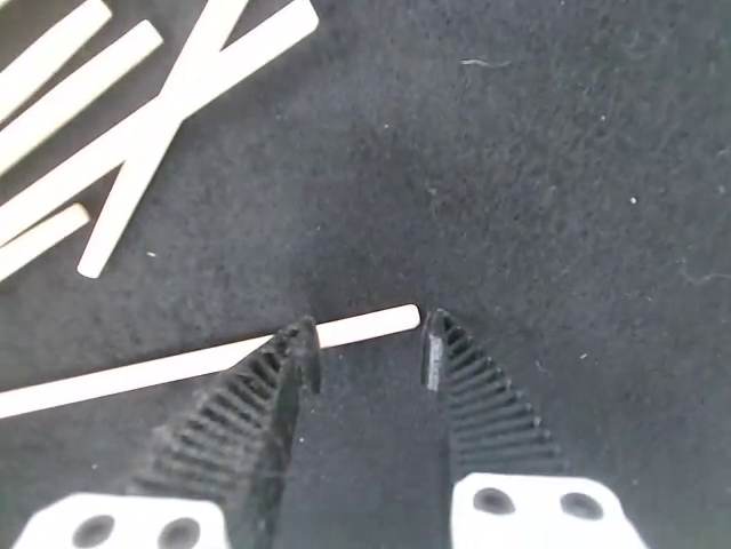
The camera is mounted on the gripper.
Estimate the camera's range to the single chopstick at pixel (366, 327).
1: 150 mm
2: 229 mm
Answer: 1
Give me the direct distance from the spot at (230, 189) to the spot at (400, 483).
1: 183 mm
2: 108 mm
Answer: 2
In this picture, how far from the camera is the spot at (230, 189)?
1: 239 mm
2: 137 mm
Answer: 2
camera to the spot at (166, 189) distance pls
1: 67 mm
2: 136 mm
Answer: 2
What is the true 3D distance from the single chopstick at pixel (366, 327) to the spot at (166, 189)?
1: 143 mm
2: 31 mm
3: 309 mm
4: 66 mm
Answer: 4
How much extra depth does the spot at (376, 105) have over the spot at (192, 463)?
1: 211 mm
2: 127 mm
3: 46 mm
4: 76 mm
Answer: 3
